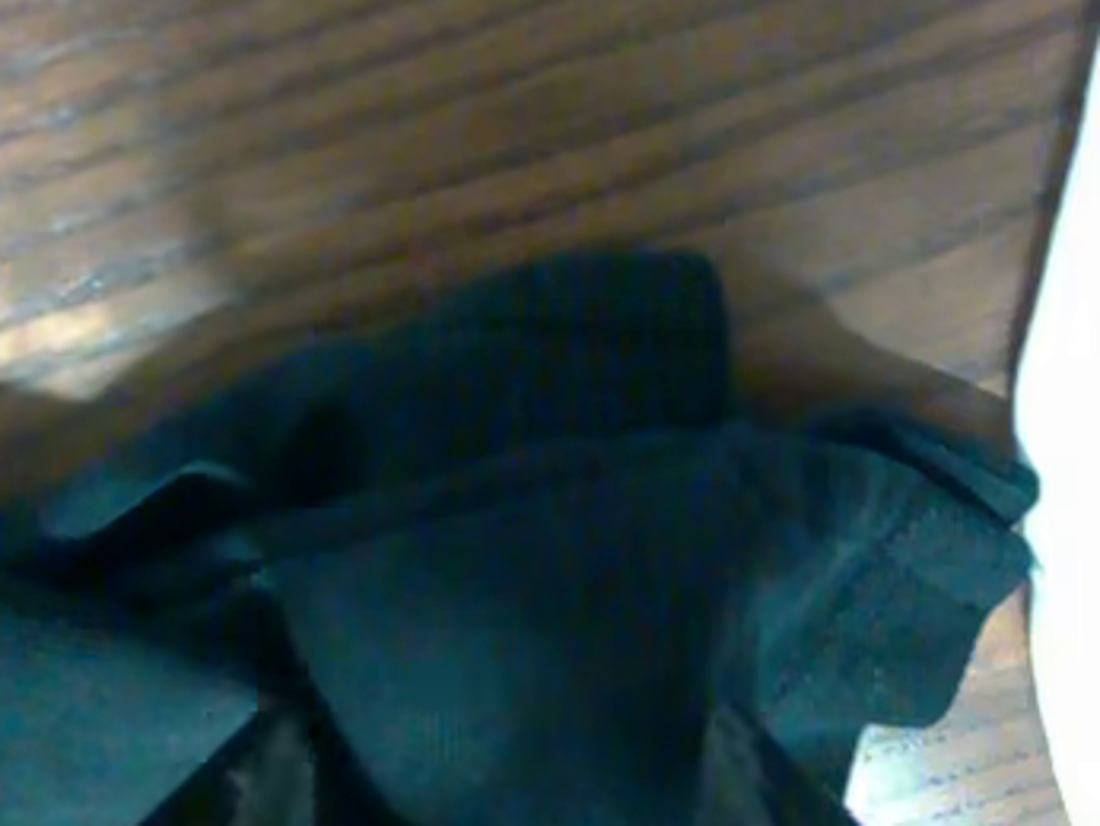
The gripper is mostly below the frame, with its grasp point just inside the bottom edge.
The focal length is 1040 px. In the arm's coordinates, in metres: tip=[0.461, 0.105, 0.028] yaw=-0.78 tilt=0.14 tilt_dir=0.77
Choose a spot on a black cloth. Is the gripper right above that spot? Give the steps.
Black cloth: at (545, 579)
Going straight down, the gripper lands at: (500, 757)
Offset right in the image ≈ 0.004 m
Offset up in the image ≈ 0.014 m
Image right, in the arm's axes = (cos(yaw), sin(yaw)) = (cos(-0.78), sin(-0.78)) = (0.711, -0.703)
Image up, in the arm's axes = (-sin(yaw), cos(yaw)) = (0.703, 0.711)
Move = offset right · image right + offset up · image up = 0.004 · (0.711, -0.703) + 0.014 · (0.703, 0.711) = (0.013, 0.007) m
New position = tip + move = (0.461, 0.105) + (0.013, 0.007) = (0.474, 0.112) m
Distance to move = √(0.013² + 0.007²) = 0.015 m
Lined up (within 0.02 m)? 0.015 < 0.02, so yes
